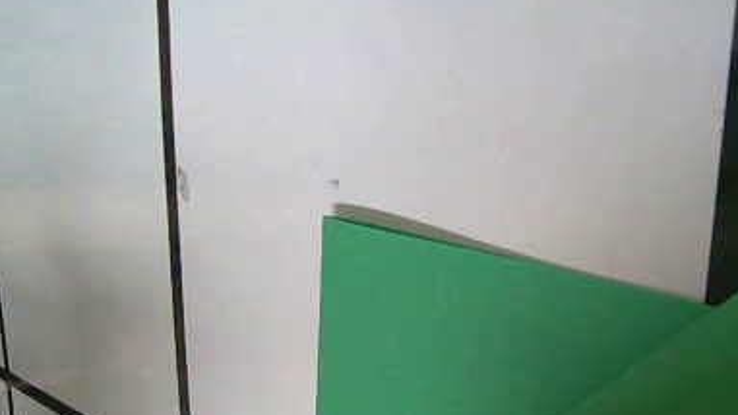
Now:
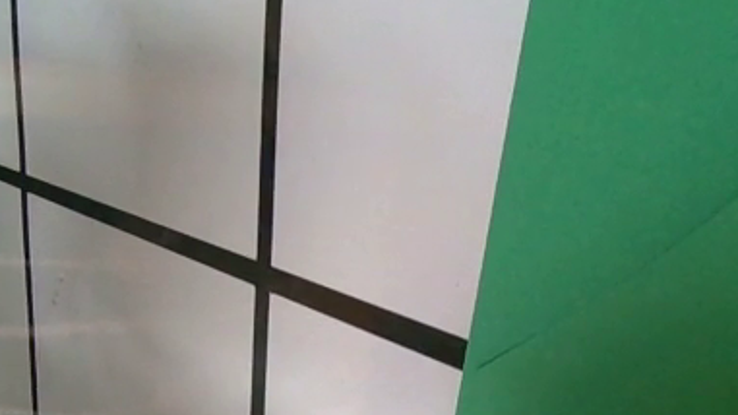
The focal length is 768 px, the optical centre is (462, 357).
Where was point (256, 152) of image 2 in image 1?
[175, 388]
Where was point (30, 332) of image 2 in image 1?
out of view
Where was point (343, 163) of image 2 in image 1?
[235, 410]
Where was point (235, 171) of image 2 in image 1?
[162, 401]
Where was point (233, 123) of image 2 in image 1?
[157, 363]
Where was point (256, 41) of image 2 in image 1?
[167, 305]
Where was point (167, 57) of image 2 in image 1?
[106, 302]
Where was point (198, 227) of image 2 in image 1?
out of view
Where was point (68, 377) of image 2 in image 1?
out of view
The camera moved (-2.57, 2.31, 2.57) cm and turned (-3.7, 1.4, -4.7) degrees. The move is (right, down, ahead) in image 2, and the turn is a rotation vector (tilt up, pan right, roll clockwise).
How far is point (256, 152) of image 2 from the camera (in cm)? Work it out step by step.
Match in image 1: (175, 388)
Lens distortion: small
With the camera's turn undone = (175, 388) rotated by (3.7, -1.4, 4.7) degrees = (154, 314)
Parallax in y = 314 − 152 = 162 px
Pixels from centre = 314 − 357 = -43 px
Depth = (focal length × move down − pixels from centre × move ahead) ÷ parallax = (768 × 2.31 − (-43) × 2.57) ÷ 162 = (1774.08 − (-110.51)) ÷ 162 = 1884.59 ÷ 162 = 11.6 cm
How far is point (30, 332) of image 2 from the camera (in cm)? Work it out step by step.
Match in image 1: out of view, so can't triangulate
Estimated depth ≈ 19.2 cm
